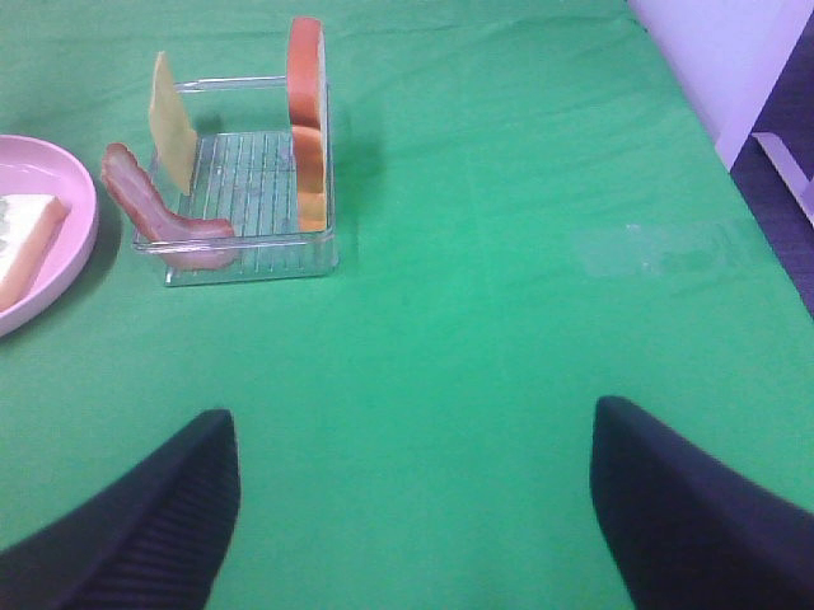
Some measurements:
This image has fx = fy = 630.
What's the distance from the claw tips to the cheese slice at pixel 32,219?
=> 444mm.
